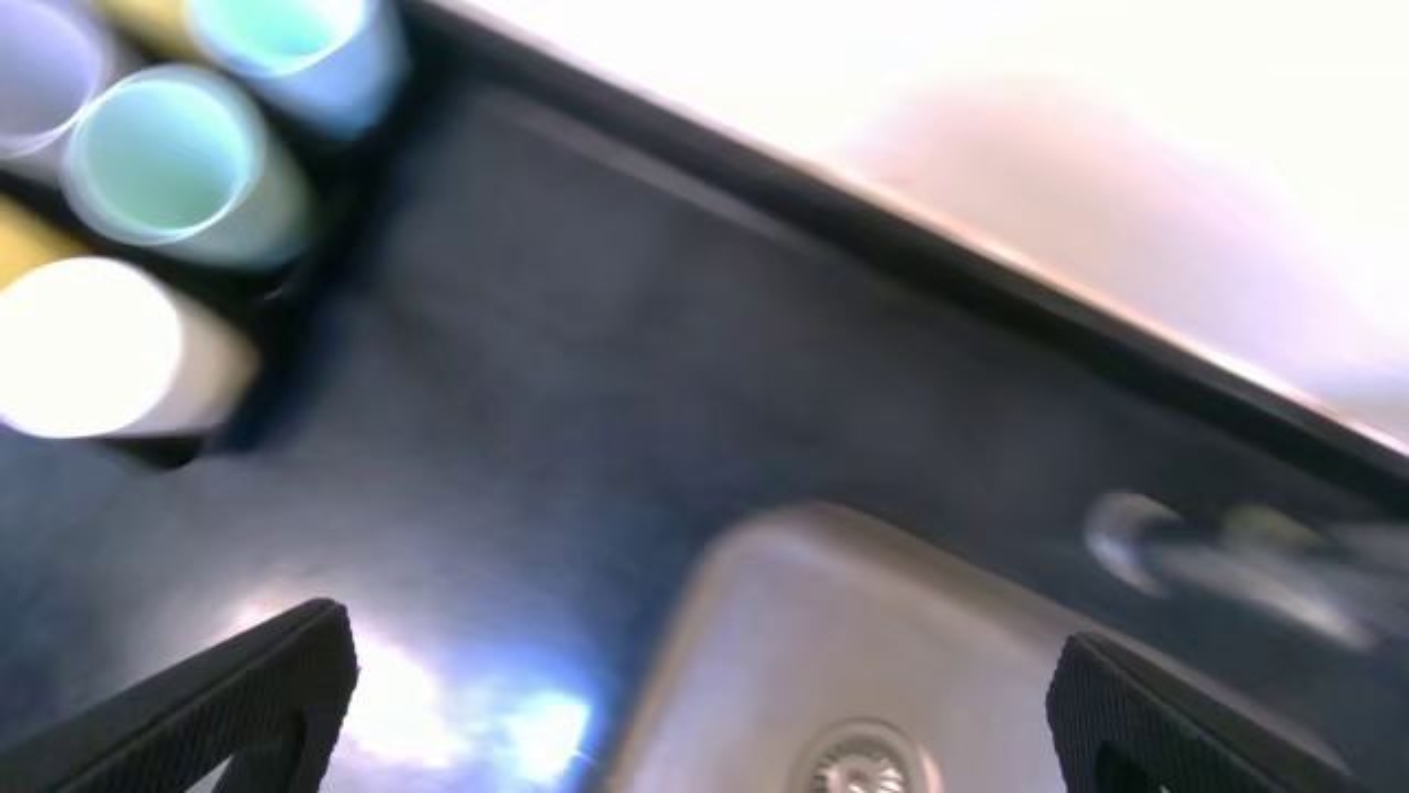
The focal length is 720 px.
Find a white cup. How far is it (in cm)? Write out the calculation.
Location: (124, 364)
Edges: (129, 265), (129, 435)
Size in the image = 435 - 265 = 170 px
Actual size ~ 7.1 cm
Depth = focal length * actual size / size in the image = 720 * 7.1 / 170 = 30.1 cm
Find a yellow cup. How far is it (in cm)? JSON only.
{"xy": [36, 243], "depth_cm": 32.0}
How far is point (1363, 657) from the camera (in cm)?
42.2
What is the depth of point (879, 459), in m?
0.41
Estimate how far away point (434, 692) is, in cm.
37.4
